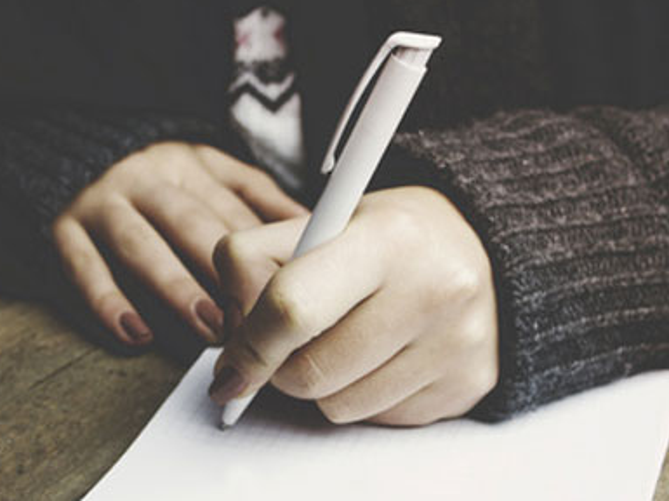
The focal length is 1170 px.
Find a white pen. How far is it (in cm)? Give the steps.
Position in the image: (360, 146)
Edges: (225, 428), (416, 35)
Size in pixels = sqrt((416 - 225)^2 + (428 - 35)^2) = 437 px
Actual size: about 13.3 cm
Distance from the camera = focal length * actual size / size in pixels = 1170 * 13.3 / 437 = 35.6 cm
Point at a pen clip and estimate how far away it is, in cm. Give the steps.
Position in the image: (369, 77)
Edges: (320, 169), (412, 33)
Size in pixels = sqrt((412 - 320)^2 + (169 - 33)^2) = 164 px
Actual size: about 4.8 cm
Distance from the camera = focal length * actual size / size in pixels = 1170 * 4.8 / 164 = 34.2 cm
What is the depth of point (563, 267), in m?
0.425
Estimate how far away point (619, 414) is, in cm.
41.5
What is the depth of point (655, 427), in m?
0.406
